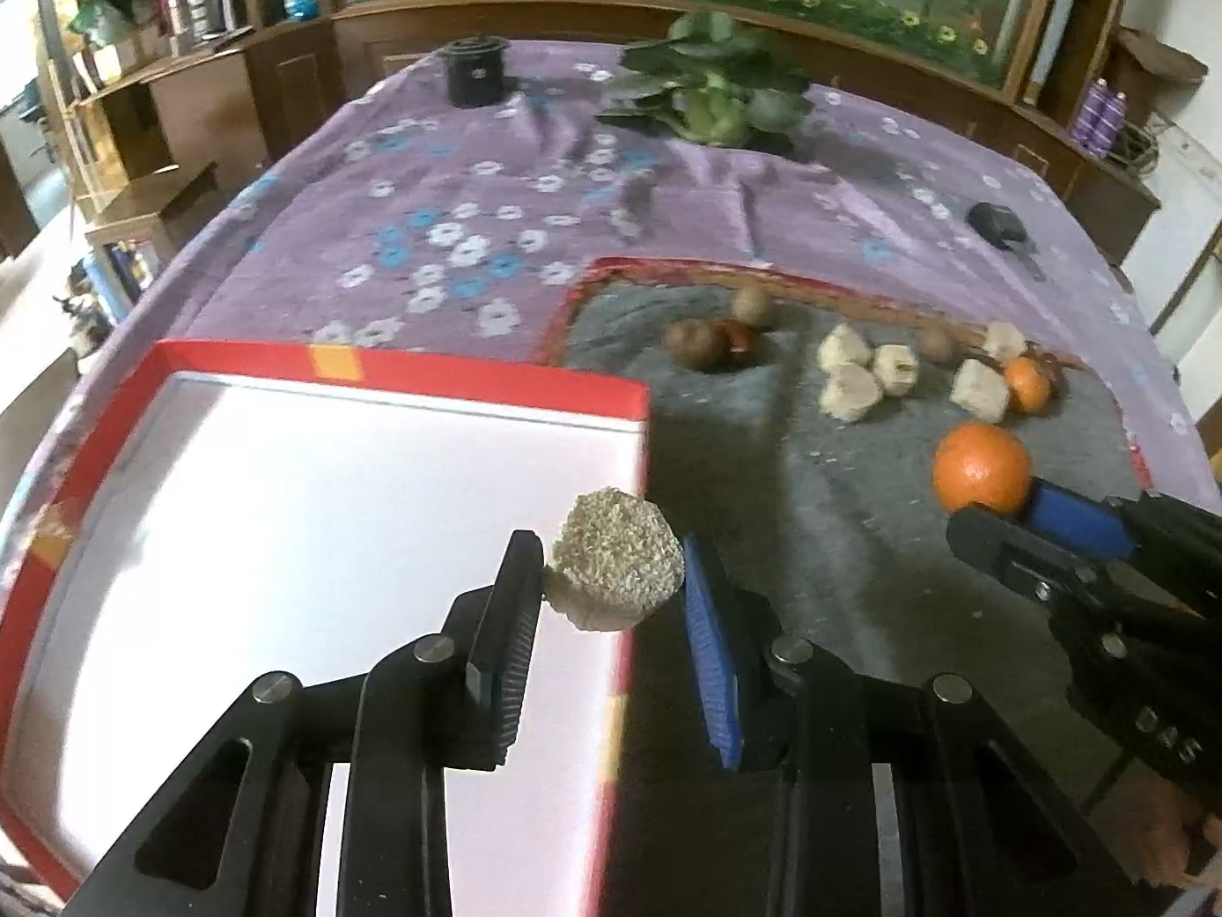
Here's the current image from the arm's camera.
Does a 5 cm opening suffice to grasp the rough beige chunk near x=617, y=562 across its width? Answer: Yes
